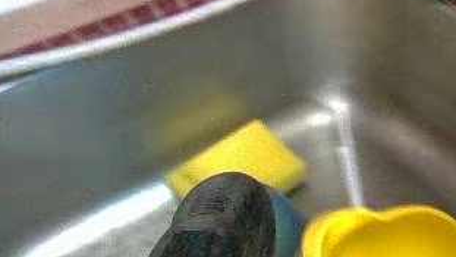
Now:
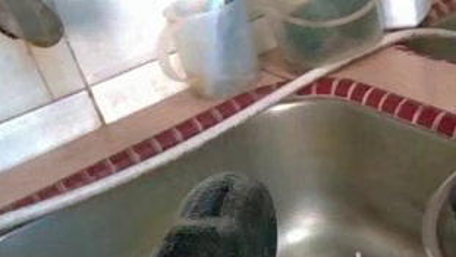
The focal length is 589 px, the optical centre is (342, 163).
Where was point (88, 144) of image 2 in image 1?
out of view
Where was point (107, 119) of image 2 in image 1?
out of view
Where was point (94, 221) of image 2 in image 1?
[109, 77]
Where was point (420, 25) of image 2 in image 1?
out of view
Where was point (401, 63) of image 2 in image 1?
out of view
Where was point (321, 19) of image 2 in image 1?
out of view
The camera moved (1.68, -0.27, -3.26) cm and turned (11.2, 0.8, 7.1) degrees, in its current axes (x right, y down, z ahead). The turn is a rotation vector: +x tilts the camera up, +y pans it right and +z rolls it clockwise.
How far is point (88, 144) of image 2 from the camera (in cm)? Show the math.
Match in image 1: out of view, so can't triangulate
Estimated depth ≈ 48.9 cm
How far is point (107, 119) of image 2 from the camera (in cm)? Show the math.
Match in image 1: out of view, so can't triangulate
Estimated depth ≈ 51.5 cm
